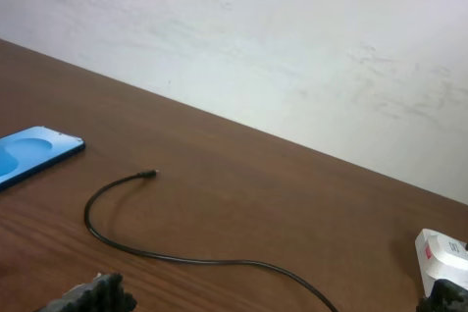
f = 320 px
Input: Work out how far left or right the white adapter is from the claw.
Output: 18.2 cm right
Input: Is the phone at (x=19, y=155) left or right of the gripper, and by how much?
Output: 30.4 cm left
Input: How far forward is the white adapter, measured from the fingertips along where the gripper points?
Output: Around 20.1 cm
Input: how far ahead of the gripper tips is the phone at (x=19, y=155) along its axis
Output: Around 26.9 cm
